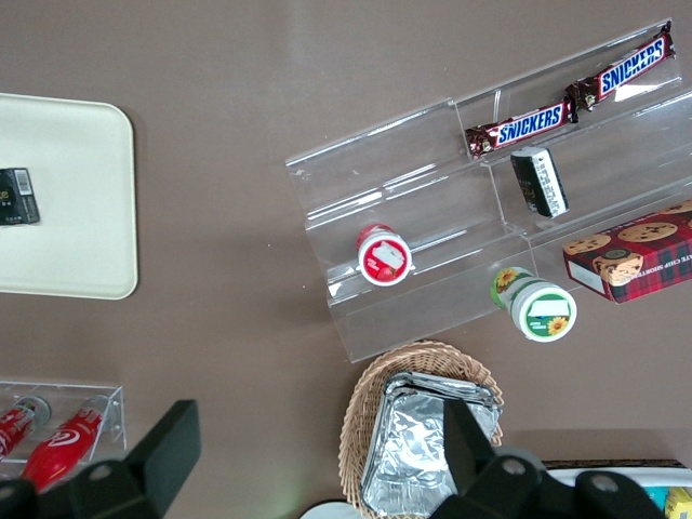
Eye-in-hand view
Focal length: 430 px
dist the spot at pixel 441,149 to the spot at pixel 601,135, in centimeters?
about 20.8 centimeters
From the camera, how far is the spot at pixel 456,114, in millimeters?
about 550 millimeters
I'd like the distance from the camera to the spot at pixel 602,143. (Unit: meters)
about 0.565 meters
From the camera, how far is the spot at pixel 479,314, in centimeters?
about 48.9 centimeters
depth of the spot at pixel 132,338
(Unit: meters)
about 0.625 meters
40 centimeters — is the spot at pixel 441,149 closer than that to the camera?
no
